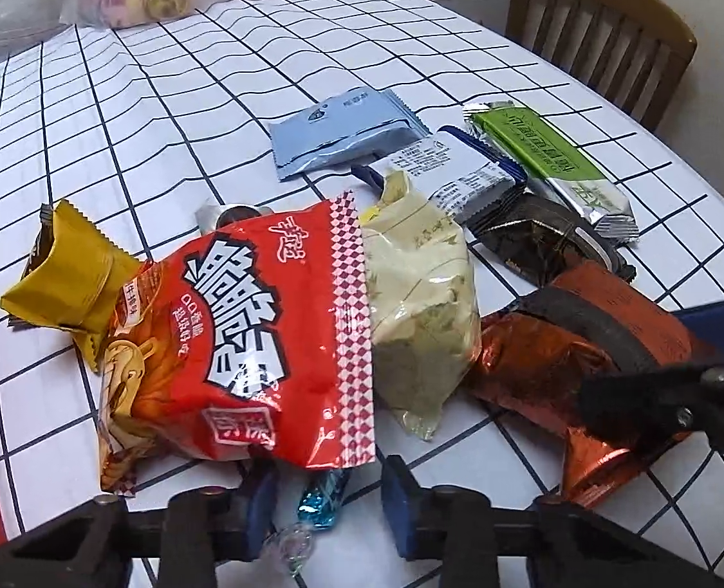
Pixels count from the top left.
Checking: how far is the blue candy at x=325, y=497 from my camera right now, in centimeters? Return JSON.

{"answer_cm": 14.6}

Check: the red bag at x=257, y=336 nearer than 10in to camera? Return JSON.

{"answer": true}

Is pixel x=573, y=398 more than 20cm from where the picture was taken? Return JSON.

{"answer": false}

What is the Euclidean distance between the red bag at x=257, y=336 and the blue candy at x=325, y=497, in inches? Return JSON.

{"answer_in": 2.3}

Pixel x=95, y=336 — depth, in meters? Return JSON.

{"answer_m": 0.179}

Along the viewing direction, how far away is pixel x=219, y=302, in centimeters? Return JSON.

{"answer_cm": 14.7}

